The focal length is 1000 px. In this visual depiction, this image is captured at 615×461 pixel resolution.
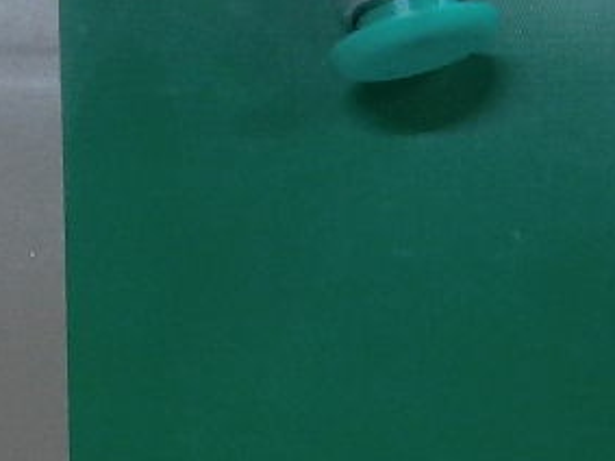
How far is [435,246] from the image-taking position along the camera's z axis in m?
0.24

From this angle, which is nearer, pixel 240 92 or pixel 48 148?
pixel 240 92

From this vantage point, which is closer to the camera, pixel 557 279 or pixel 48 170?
pixel 557 279

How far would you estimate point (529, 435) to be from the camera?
9.44 inches

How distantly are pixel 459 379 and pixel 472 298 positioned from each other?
0.02 meters

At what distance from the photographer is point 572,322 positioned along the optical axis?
239mm

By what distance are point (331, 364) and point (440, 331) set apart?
27 mm

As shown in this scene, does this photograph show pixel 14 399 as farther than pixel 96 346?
Yes

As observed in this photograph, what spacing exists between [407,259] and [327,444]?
0.05 metres

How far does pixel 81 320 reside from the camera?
24.3 cm

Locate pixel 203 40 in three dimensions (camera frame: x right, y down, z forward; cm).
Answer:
(-2.4, -4.4, 24.2)

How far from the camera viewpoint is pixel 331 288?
24.1 cm

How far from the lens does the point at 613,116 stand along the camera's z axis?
0.24m

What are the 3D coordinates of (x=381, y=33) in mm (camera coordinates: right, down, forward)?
(16, -43, 225)

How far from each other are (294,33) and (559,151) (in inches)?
2.69

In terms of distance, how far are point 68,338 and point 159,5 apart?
0.268ft

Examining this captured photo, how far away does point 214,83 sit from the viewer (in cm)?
24.2

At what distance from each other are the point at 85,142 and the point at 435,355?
0.10m

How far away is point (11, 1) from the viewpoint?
32.0 centimetres

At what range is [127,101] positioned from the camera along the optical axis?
242 mm

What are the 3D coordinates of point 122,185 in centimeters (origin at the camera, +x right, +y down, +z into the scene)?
(-4.4, -1.0, 24.3)
